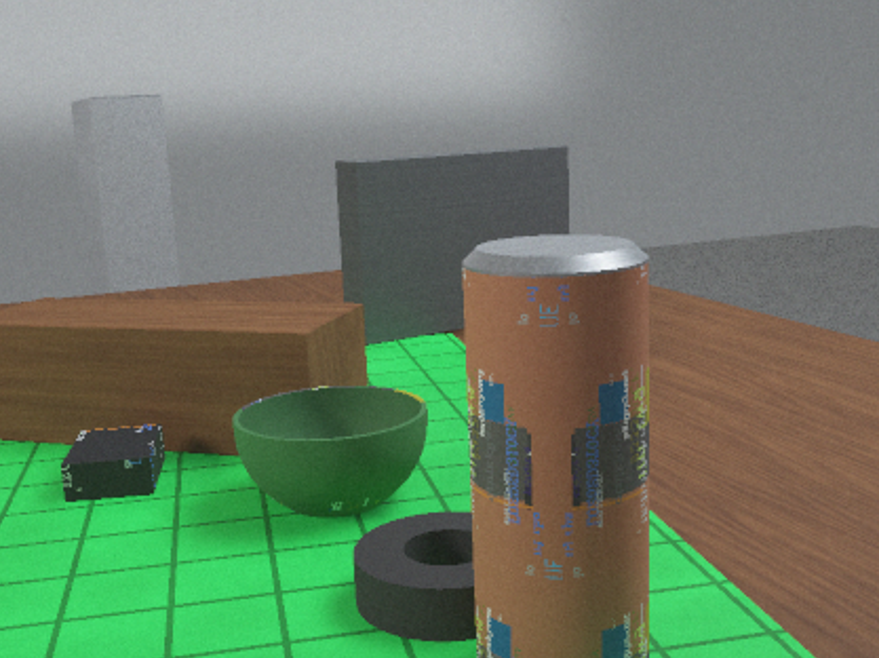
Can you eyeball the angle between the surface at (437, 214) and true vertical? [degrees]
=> 0
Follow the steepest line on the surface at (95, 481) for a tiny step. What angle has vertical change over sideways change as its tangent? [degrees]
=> 90
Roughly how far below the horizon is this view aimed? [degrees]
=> 12
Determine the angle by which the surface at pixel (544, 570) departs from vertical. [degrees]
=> 0
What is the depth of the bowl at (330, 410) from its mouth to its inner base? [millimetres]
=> 34
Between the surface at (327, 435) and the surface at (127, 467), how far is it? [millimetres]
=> 95
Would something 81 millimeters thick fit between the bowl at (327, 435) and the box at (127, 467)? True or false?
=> false
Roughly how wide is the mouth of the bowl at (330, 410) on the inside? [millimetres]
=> 82
